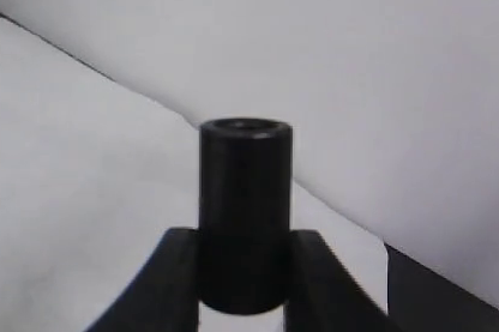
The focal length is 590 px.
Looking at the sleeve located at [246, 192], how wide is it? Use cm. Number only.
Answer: 1.7
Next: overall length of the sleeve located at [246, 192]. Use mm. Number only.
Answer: 36
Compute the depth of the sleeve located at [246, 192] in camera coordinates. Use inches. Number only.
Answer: 4.2
